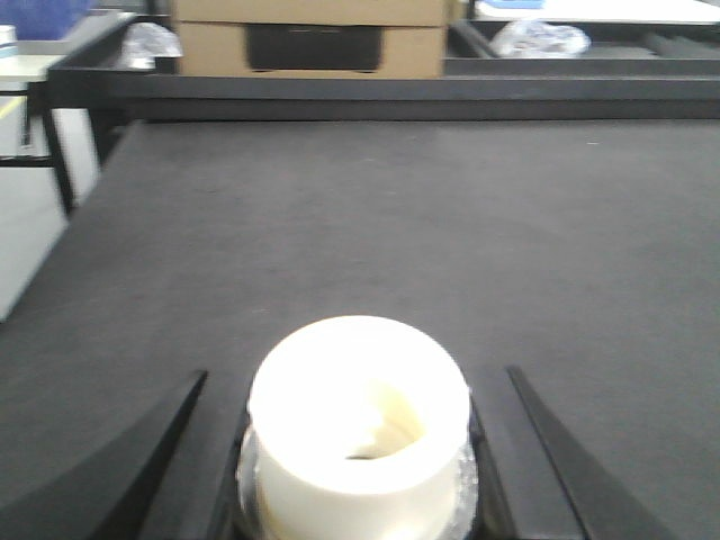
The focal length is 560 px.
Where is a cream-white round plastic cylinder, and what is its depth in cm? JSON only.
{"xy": [358, 407], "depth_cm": 10.7}
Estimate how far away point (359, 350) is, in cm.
11.2
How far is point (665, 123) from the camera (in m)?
1.011
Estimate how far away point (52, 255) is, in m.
0.652
